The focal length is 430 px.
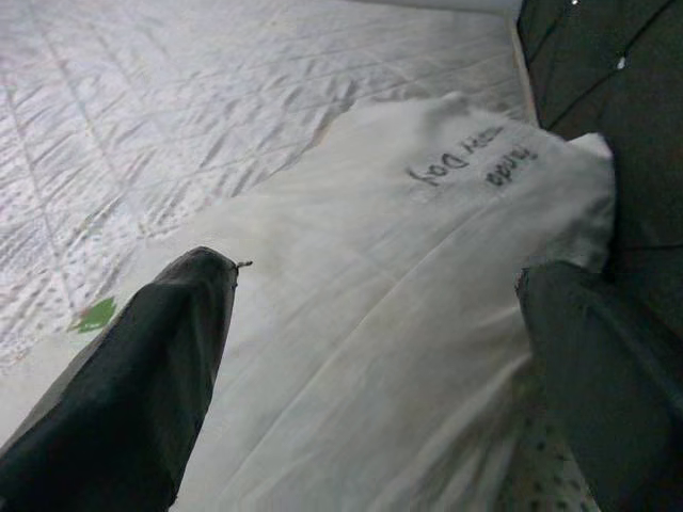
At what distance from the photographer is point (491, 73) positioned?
87.9 centimetres

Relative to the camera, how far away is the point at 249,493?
21.8 centimetres

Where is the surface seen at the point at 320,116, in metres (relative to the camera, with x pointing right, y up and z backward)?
(-0.036, 0.232, -0.748)

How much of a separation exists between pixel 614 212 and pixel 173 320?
464 mm

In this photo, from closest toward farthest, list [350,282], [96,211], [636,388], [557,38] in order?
[636,388] → [350,282] → [96,211] → [557,38]

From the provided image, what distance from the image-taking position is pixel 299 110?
29.86 inches

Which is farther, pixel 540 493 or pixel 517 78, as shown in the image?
pixel 517 78

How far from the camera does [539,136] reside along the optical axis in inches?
17.65

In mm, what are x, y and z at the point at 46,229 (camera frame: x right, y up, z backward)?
(-367, 28, -540)

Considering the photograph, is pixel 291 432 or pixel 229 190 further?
pixel 229 190

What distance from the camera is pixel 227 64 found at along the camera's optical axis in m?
0.867

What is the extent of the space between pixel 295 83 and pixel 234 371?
69.2cm

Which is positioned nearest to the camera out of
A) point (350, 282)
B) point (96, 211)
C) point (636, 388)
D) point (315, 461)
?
point (636, 388)

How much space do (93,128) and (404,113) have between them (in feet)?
1.705

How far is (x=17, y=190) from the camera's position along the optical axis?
58.8 cm

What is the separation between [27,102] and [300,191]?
655mm

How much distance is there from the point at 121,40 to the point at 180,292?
1.063 m

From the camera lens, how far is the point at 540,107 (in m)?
0.748

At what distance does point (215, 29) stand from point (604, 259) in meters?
0.937

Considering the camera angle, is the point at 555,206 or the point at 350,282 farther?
the point at 555,206

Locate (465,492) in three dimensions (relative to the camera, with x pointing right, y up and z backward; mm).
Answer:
(70, -135, -245)

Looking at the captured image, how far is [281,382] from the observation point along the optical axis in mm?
247

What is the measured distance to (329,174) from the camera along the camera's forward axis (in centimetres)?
38.2
